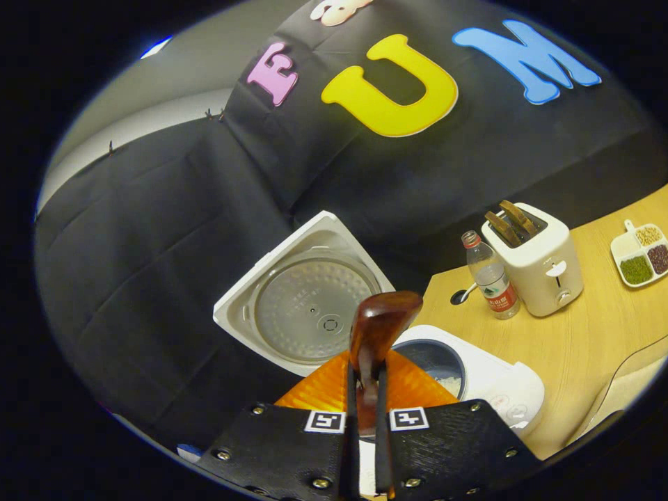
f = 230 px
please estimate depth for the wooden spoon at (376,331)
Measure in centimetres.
8.4 cm.
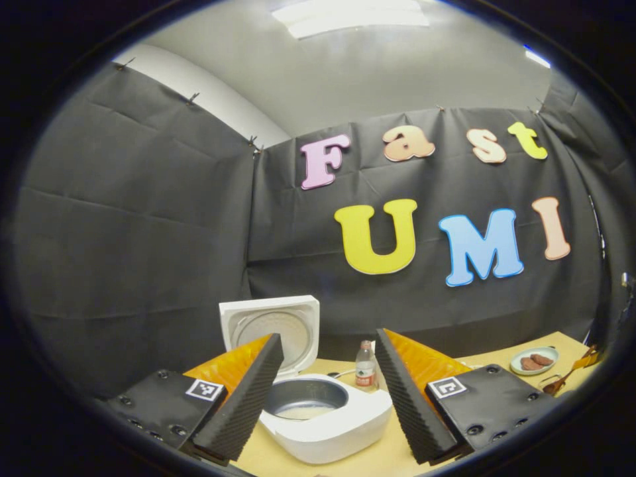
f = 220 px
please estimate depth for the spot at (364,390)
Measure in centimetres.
51.8 cm.
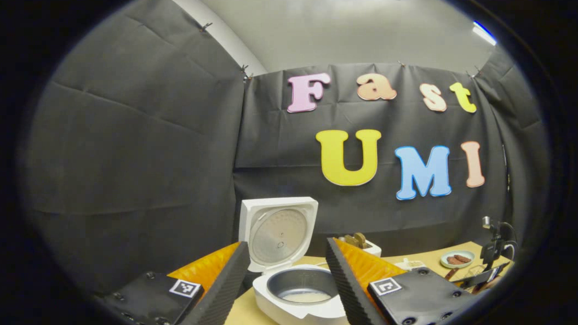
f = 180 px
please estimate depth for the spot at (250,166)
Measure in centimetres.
106.3 cm.
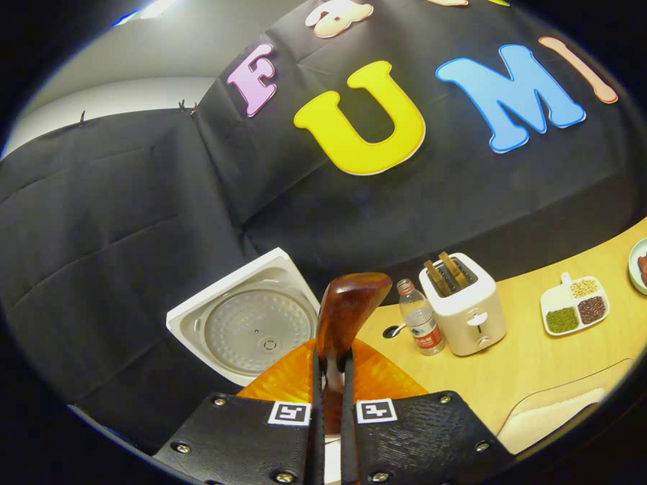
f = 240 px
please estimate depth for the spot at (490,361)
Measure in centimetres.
30.5 cm.
